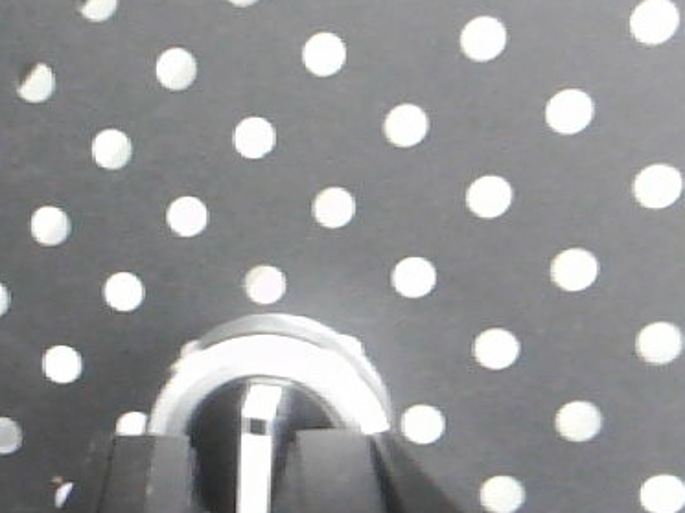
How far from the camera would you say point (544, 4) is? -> Approximately 144 millimeters.
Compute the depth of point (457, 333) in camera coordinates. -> Estimated at 152 millimeters.
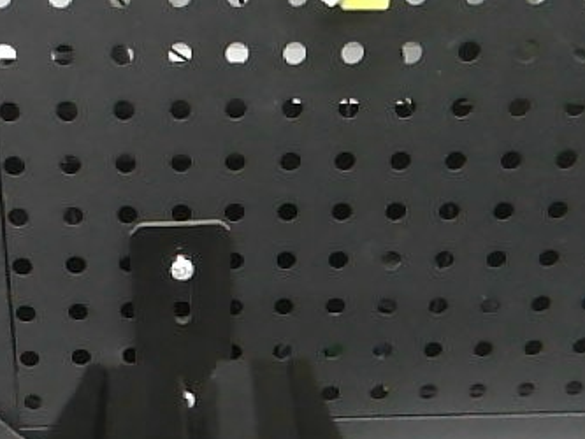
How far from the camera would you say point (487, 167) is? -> Approximately 259 millimeters.
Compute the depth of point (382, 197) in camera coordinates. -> Estimated at 258 millimeters.
